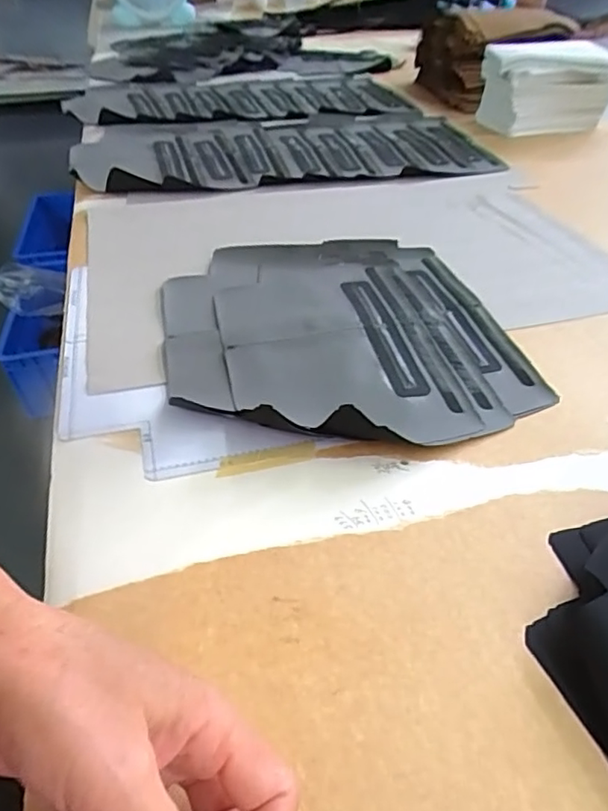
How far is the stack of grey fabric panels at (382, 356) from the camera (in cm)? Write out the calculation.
Opposite edges: (166, 396), (558, 396)
True size ~ 34.3 cm
Size in pixels = 558 - 166 = 392 px
Focal length ~ 580 px
Distance from the camera = focal length * true size / size in pixels = 580 * 34.3 / 392 = 50.8 cm
